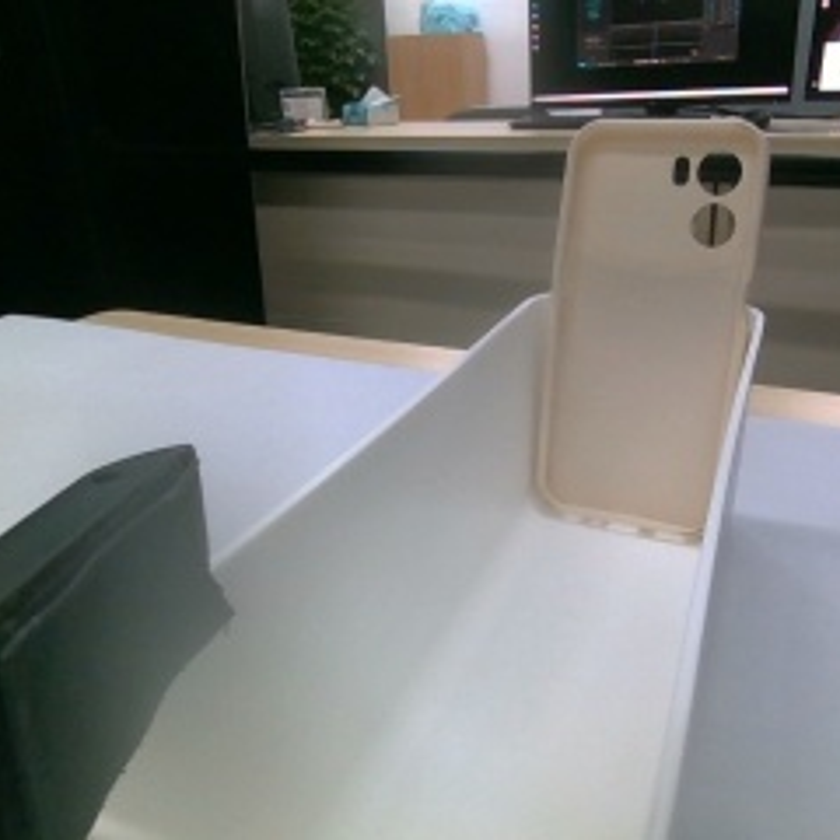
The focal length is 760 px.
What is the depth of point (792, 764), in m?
0.224
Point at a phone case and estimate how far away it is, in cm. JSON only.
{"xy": [663, 176], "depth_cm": 31.1}
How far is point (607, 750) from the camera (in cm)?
22.4
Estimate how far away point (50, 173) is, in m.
1.499
